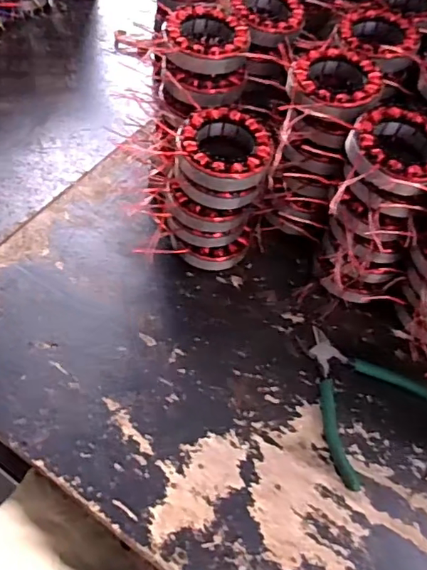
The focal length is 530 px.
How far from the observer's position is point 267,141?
0.479 metres

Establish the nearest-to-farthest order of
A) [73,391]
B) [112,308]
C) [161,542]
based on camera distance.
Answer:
[161,542] < [73,391] < [112,308]

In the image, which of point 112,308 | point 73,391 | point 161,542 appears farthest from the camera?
point 112,308

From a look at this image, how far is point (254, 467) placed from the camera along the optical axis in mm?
465

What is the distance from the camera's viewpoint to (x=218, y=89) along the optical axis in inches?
20.43

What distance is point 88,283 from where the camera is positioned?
0.545m

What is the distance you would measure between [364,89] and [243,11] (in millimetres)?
162

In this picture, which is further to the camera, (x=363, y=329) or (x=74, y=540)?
(x=363, y=329)

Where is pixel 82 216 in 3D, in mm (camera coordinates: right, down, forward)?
(-151, -80, 590)

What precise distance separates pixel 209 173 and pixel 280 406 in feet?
0.737

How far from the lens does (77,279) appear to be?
0.545m

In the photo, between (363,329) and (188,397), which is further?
(363,329)

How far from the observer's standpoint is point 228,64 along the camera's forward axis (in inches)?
20.20

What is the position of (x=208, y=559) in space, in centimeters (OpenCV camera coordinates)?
(-0.5, 20.8, 41.9)

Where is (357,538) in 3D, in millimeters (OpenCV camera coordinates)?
(114, 201, 444)

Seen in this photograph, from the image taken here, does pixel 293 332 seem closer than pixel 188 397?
No

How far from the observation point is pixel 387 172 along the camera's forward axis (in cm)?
44.1

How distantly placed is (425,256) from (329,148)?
0.133m

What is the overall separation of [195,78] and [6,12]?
0.448 m

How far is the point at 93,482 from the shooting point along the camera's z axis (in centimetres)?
43.6

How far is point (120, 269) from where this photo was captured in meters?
0.560

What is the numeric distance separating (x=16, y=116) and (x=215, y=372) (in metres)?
0.446
